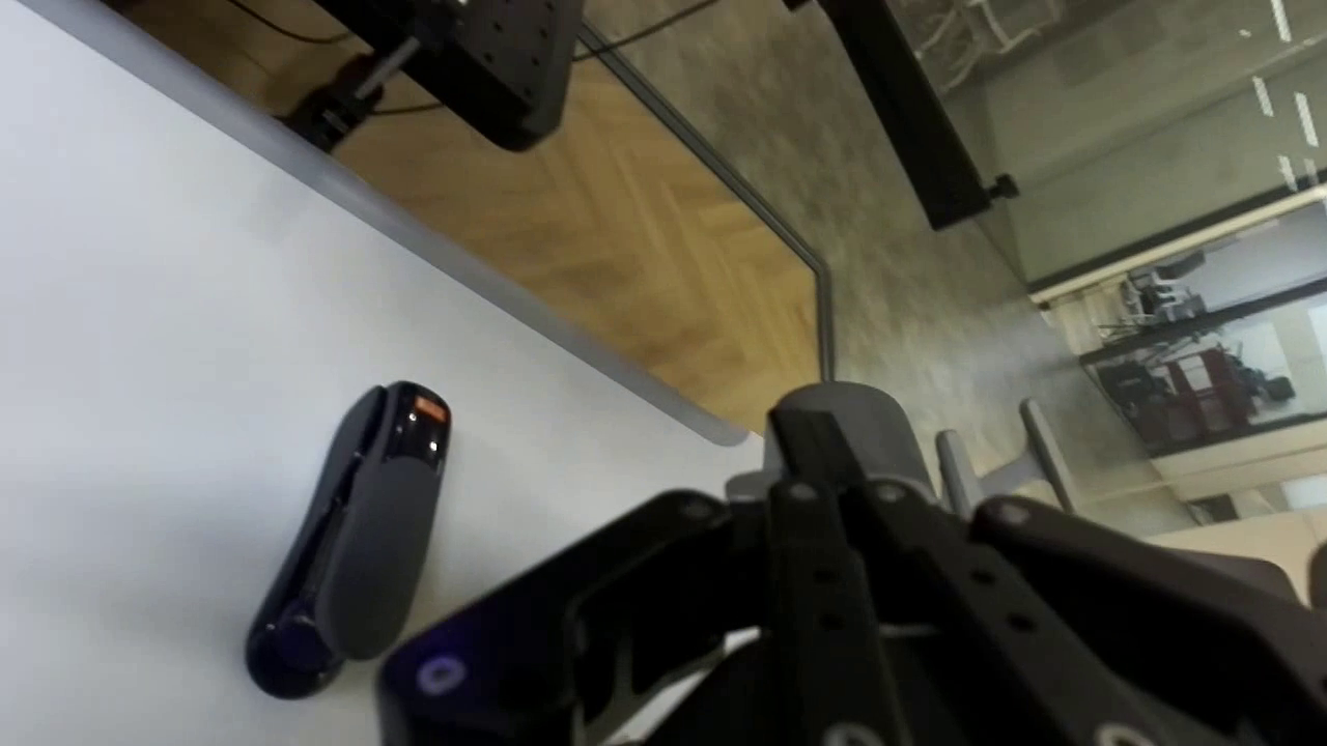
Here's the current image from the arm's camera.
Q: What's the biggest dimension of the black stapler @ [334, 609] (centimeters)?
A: 13.2
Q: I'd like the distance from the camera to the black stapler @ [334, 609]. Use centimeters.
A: 27.0
